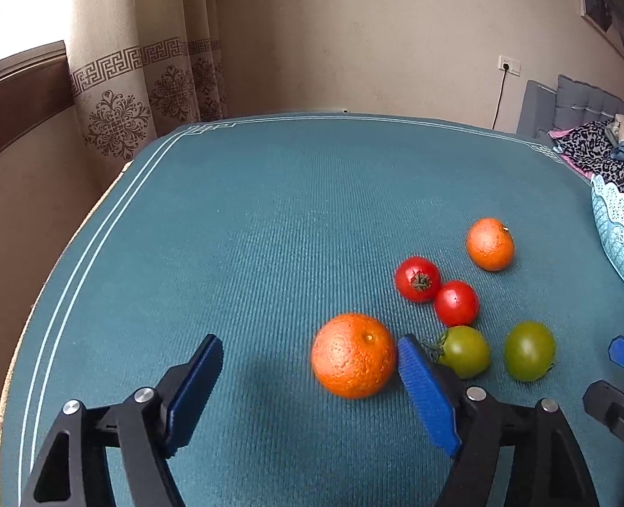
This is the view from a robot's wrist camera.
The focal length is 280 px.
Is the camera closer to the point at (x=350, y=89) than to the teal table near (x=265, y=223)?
No
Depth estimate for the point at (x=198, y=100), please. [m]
0.82 m
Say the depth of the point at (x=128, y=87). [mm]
363 mm
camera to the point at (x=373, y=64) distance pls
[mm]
1107 mm
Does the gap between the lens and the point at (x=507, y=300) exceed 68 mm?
Yes
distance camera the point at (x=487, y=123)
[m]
1.29 m
